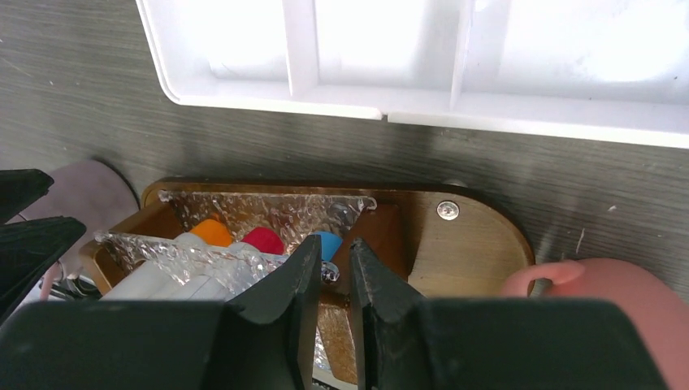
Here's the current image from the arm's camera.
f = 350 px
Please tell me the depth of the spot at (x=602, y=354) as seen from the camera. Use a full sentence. The camera sees the spot at (x=602, y=354) at a depth of 3.1 centimeters.
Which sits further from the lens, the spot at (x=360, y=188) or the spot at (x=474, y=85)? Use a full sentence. Between the spot at (x=360, y=188) and the spot at (x=474, y=85), the one that lies farther from the camera is the spot at (x=360, y=188).
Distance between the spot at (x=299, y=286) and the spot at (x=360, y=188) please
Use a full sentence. distance from the spot at (x=299, y=286) to the spot at (x=360, y=188) is roughly 12.0 centimeters
